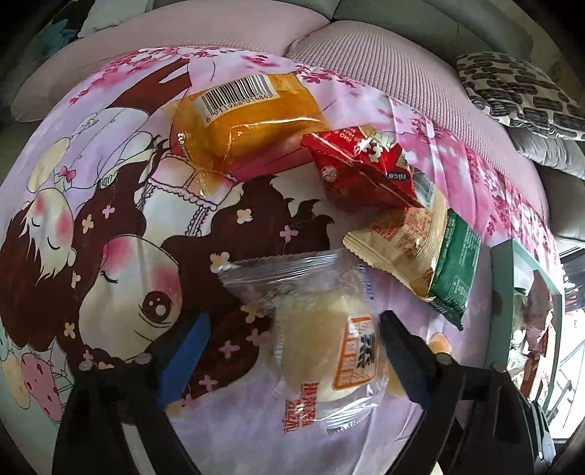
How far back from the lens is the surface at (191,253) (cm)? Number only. 12.2
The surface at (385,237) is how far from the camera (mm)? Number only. 111
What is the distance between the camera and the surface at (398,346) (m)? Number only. 0.086
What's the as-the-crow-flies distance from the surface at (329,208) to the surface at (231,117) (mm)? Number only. 86
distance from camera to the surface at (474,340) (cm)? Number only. 13.8
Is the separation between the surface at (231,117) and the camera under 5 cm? No
